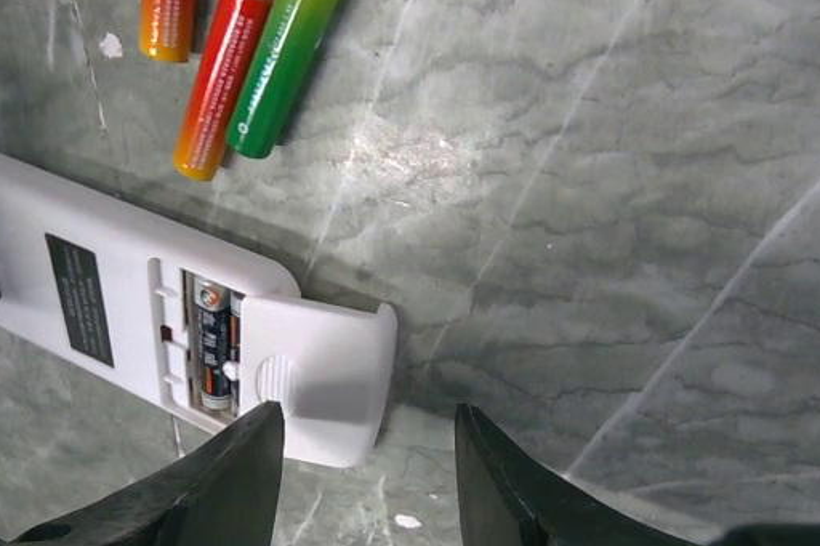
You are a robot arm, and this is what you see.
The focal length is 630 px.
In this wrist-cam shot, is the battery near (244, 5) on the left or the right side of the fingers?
left
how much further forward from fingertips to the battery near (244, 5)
0.038m
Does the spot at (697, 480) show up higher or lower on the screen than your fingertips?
lower
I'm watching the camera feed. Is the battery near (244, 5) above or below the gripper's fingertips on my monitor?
above
